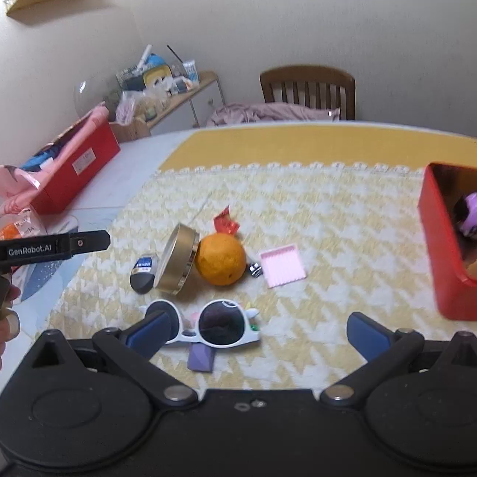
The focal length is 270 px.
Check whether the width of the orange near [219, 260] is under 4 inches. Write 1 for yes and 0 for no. 1
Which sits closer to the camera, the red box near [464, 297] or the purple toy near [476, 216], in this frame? Looks like the red box.
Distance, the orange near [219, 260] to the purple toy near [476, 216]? About 11.4 inches, straight-line.
